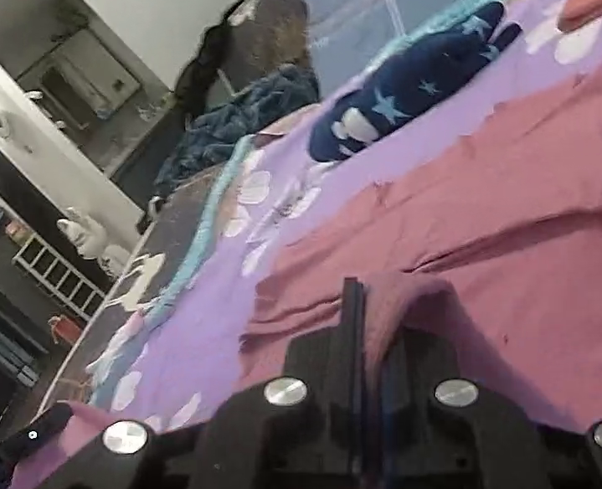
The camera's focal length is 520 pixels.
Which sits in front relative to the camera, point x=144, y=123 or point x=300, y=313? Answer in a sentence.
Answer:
Of the two, point x=144, y=123 and point x=300, y=313, the one nearest the camera is point x=300, y=313.
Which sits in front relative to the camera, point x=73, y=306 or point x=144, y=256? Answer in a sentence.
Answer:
Of the two, point x=73, y=306 and point x=144, y=256, the one nearest the camera is point x=144, y=256.
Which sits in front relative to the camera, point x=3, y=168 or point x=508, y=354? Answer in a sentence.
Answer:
Of the two, point x=3, y=168 and point x=508, y=354, the one nearest the camera is point x=508, y=354.
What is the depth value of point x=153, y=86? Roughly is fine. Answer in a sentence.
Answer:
Looking through the camera, point x=153, y=86 is about 4.0m away.
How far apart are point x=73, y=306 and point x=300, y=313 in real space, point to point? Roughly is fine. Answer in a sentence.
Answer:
Point x=300, y=313 lies at a distance from point x=73, y=306 of about 4.2m.
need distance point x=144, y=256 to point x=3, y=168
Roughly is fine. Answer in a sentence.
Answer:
The 3D distance between point x=144, y=256 and point x=3, y=168 comes to 3.2m.
